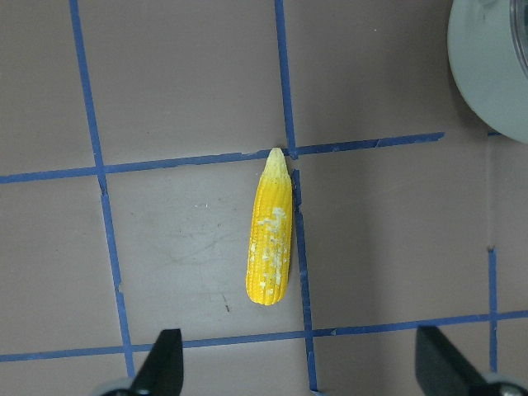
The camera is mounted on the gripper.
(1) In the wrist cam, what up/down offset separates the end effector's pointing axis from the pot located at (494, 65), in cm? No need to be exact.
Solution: Up 16 cm.
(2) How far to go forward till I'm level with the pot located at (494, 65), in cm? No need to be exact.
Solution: 21 cm.
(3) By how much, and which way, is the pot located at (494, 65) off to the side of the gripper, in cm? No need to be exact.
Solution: Right 20 cm.
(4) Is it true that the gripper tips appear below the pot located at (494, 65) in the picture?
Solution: Yes.
